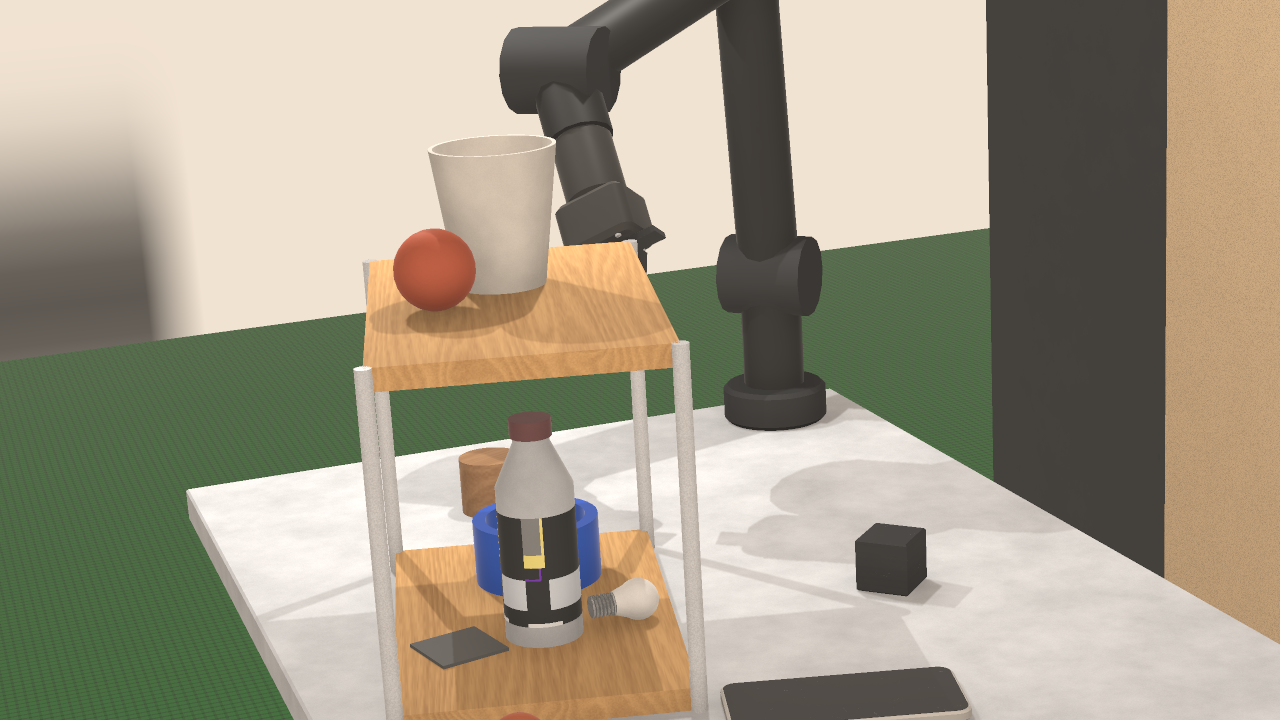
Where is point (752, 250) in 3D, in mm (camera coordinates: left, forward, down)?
(-104, 2032, -101)

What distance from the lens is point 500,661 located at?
1.517 m

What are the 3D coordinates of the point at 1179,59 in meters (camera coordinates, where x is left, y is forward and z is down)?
(-0.627, 2.554, -0.349)

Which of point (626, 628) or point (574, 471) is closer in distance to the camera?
point (626, 628)

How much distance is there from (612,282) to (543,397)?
372.8cm

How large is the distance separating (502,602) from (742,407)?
1.631 feet

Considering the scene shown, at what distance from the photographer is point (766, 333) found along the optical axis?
2.052 m

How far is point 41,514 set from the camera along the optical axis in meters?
4.635

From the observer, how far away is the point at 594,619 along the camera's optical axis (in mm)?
1583

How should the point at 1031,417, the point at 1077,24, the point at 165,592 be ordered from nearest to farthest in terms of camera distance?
the point at 1077,24
the point at 1031,417
the point at 165,592

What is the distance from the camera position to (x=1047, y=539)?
5.693 feet

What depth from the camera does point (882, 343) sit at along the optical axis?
18.358 feet

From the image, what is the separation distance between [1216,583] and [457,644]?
136.6 cm

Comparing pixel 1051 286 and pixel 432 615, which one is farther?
pixel 1051 286

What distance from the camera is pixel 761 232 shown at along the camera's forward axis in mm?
2021

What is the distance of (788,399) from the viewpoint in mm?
2048

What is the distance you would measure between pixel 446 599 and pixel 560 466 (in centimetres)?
17.9
